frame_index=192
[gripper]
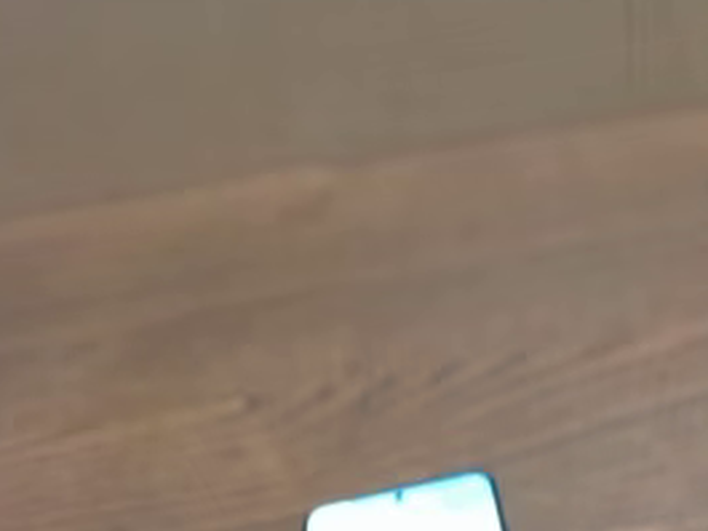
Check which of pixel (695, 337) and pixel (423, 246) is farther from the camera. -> pixel (423, 246)
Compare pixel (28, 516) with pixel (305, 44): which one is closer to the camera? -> pixel (28, 516)
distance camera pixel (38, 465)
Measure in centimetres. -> ~42.0 centimeters
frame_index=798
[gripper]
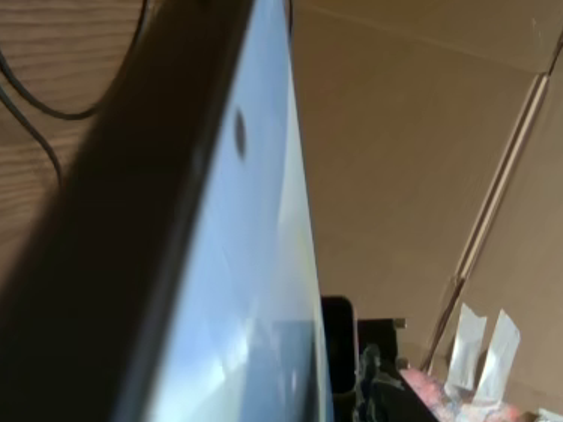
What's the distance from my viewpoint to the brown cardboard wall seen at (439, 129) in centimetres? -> ~81.3 centimeters
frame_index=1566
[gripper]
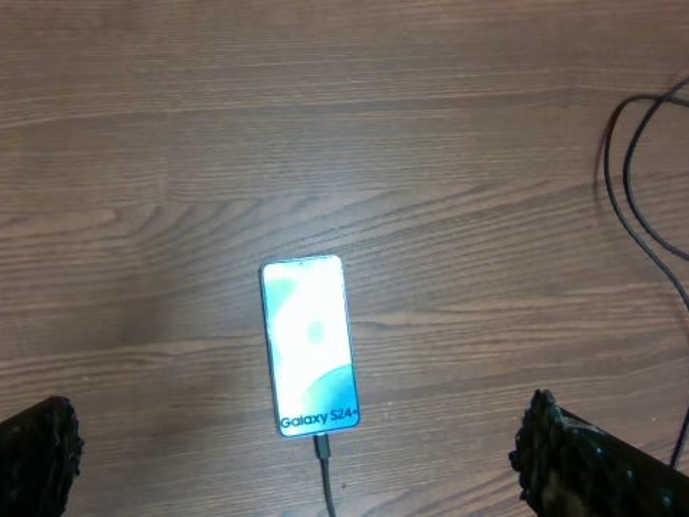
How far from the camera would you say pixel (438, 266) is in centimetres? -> ~47.2 centimeters
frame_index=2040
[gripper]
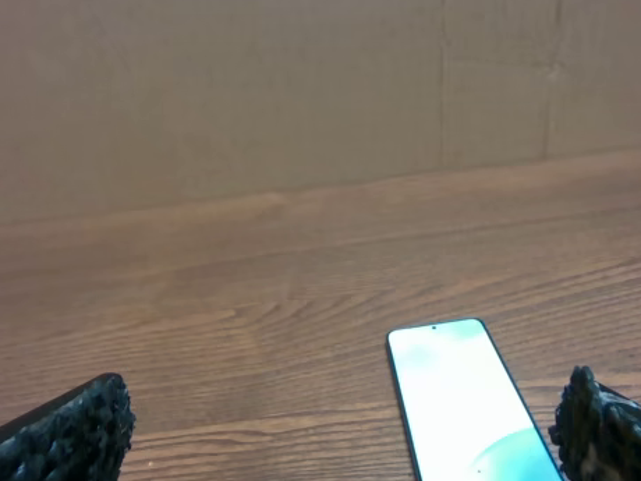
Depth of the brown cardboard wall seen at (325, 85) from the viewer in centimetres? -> ~57.0 centimeters
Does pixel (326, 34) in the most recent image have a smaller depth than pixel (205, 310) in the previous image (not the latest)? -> no
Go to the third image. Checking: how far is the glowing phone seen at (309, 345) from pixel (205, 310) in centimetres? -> ~9.9 centimeters
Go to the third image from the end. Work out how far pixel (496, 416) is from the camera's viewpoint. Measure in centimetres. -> ~92.6 centimeters
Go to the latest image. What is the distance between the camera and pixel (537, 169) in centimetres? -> ~58.6 centimeters
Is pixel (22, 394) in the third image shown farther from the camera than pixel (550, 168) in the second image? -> no
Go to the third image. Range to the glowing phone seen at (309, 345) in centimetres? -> ~42.4 centimeters
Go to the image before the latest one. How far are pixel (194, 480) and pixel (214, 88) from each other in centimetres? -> ~35.9 centimeters
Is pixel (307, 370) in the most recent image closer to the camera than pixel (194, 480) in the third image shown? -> yes
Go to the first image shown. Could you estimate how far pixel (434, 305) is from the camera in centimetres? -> ~45.9 centimeters
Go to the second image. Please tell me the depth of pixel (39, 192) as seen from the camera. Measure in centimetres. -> ~42.3 centimeters
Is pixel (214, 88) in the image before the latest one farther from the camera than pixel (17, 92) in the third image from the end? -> yes
